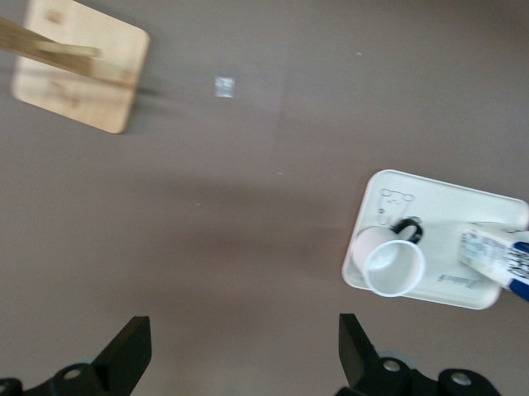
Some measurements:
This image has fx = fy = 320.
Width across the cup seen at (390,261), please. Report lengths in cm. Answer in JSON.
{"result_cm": 10}
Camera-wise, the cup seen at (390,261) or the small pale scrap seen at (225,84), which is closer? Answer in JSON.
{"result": "small pale scrap"}
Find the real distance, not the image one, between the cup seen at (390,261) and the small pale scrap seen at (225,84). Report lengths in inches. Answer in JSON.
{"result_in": 16}
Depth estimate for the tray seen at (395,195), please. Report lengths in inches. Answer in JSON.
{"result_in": 22}
